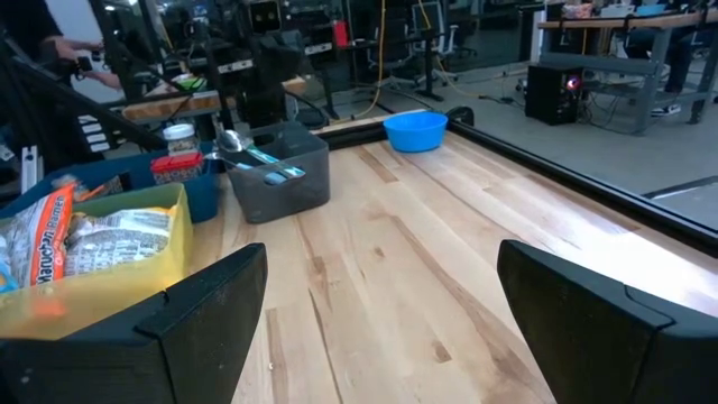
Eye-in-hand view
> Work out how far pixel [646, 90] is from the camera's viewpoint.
Approximately 267.6 cm.
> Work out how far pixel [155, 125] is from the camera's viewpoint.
Approximately 157.7 cm.
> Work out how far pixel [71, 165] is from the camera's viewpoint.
Approximately 63.0 cm.
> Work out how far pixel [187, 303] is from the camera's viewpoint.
Approximately 6.9 cm.
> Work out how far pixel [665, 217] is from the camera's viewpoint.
Approximately 37.6 cm.
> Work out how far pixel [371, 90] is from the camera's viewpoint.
Approximately 443.8 cm.
